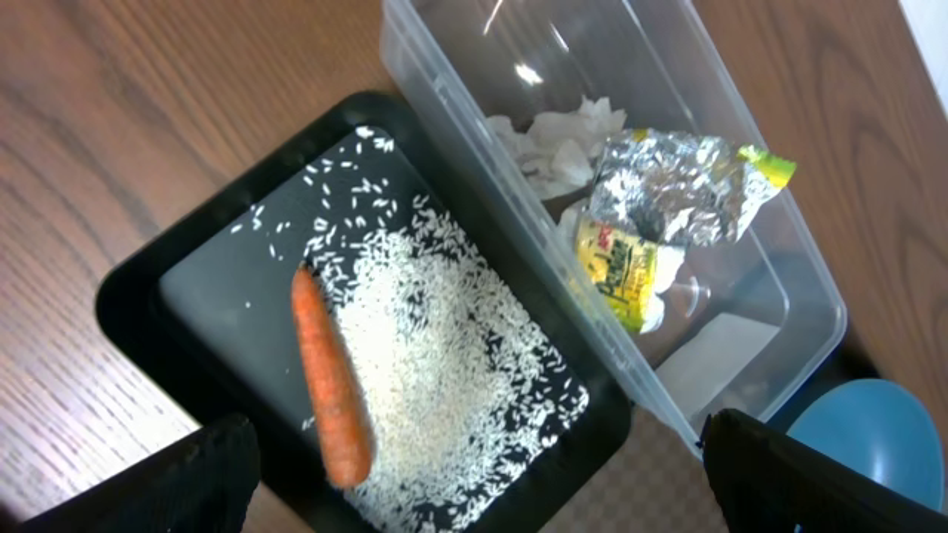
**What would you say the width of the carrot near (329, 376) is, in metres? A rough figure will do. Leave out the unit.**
0.03

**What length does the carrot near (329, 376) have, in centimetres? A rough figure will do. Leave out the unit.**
13

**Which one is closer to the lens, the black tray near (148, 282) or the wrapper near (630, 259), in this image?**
black tray

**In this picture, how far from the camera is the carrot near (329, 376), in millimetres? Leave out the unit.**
272

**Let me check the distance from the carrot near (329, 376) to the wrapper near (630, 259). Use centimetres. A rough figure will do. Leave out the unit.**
20

